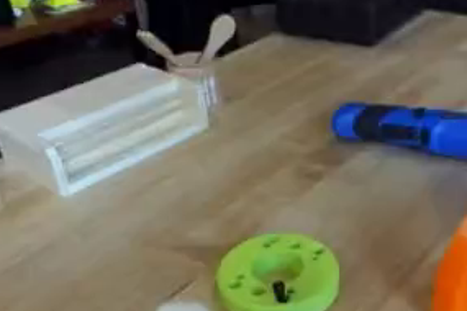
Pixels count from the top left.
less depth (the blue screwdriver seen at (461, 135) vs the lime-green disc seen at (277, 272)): The lime-green disc.
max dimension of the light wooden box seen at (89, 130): 0.204 m.
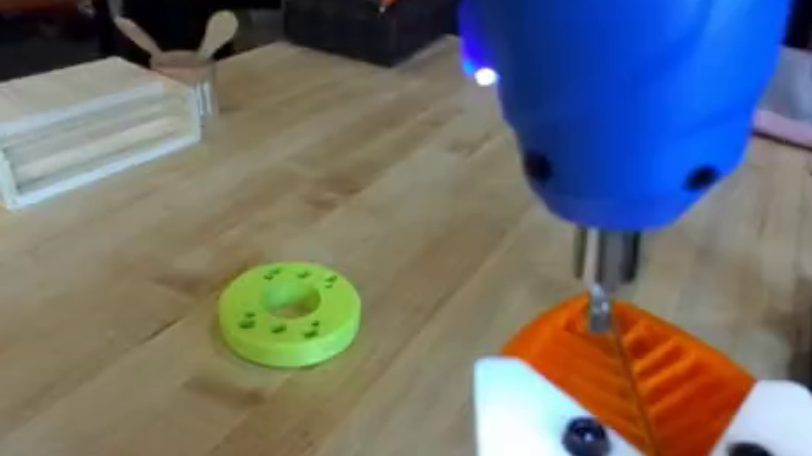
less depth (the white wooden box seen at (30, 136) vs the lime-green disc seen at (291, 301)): The lime-green disc.
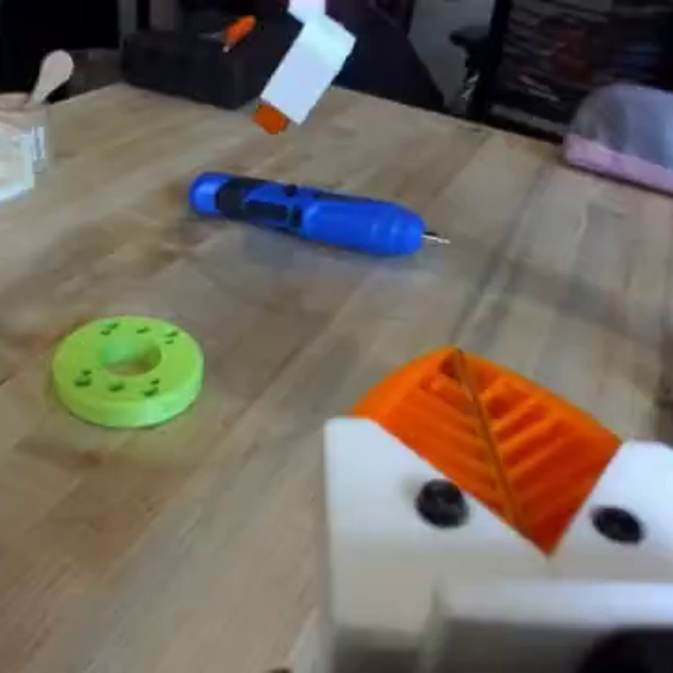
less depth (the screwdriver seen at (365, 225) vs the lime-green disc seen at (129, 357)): The lime-green disc.
